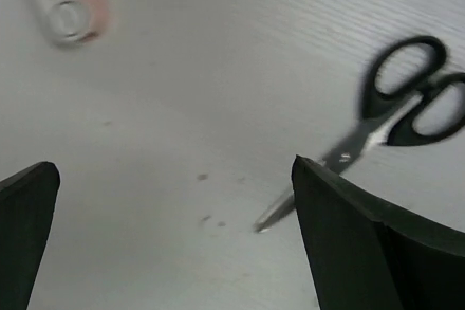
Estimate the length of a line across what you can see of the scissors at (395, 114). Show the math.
Real span ≈ 5.6 cm
Edges: (377, 57), (406, 145)
Span in the image = √((406 − 377)² + (145 − 57)²) = 93 px
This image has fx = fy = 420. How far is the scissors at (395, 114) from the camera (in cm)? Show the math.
Distance from the camera = focal length × real span ÷ span in the image = 420 × 5.6 ÷ 93 = 25.3 cm
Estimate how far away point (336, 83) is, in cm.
25.7
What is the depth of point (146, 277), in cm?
27.5
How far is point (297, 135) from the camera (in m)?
0.261
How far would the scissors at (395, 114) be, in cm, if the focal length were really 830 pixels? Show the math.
Distance from the camera = focal length × real span ÷ span in the image = 830 × 5.6 ÷ 93 = 50.0 cm
